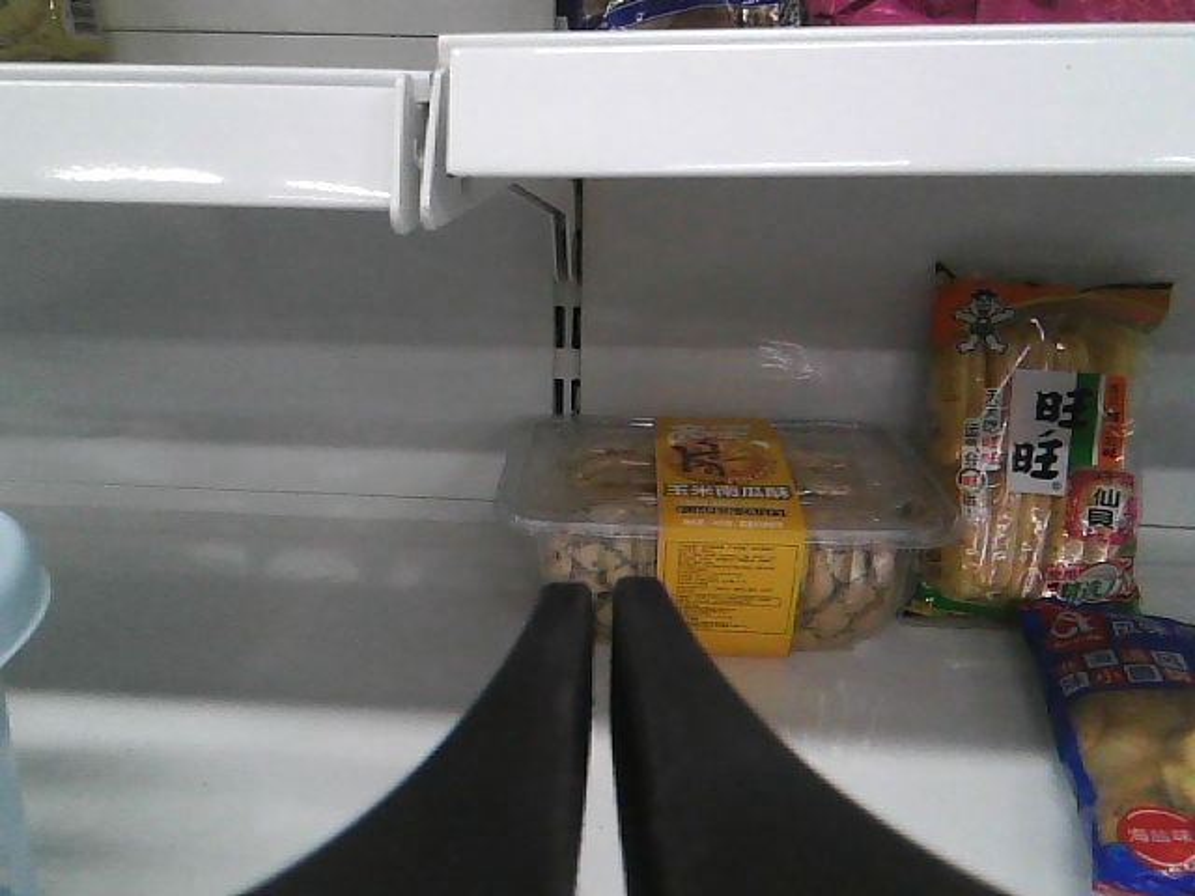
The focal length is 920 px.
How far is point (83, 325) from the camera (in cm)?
61.3
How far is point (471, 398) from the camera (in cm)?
60.8
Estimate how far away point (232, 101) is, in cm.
21.2
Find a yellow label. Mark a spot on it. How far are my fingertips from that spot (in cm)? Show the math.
Where the fingertips would meet: pixel (597, 648), depth ≈ 12.0 cm
Yellow label: pixel (729, 523), depth ≈ 45.2 cm
Ahead = object depth - fingertip depth = 45.2 - 12.0 = 33.2 cm
Right of the fingertips ≈ 6.5 cm
Down from the fingertips ≈ 2.1 cm
Total distance = √(ahead² + right² + down²) = √(33.2² + 6.5² + 2.1²) = 33.9 cm
